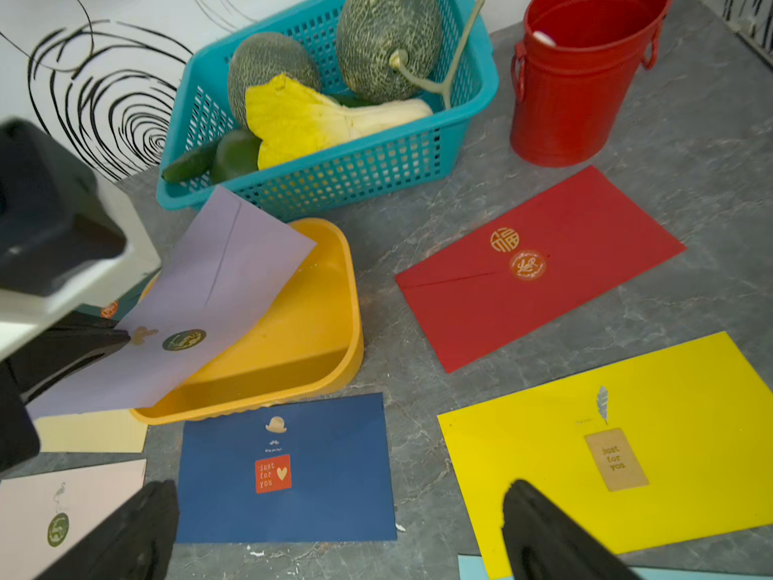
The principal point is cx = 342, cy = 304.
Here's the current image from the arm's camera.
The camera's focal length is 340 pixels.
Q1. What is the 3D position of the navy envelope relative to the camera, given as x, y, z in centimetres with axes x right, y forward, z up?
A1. (-1.3, 30.9, -14.5)

